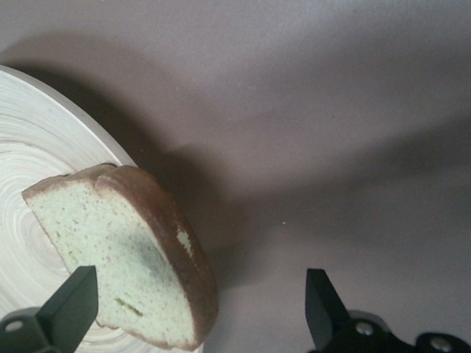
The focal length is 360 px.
- Within the camera frame, is the bread at [107, 216] situated up or down from the plate at [7, 133]?
[1] up
[2] down
- 2
- The plate at [7, 133] right of hand?
[1] Yes
[2] No
- 2
- Which side of the image would the bread at [107, 216] move toward on its way to the plate at [7, 133], the left or the right?
[1] left
[2] right
- 1
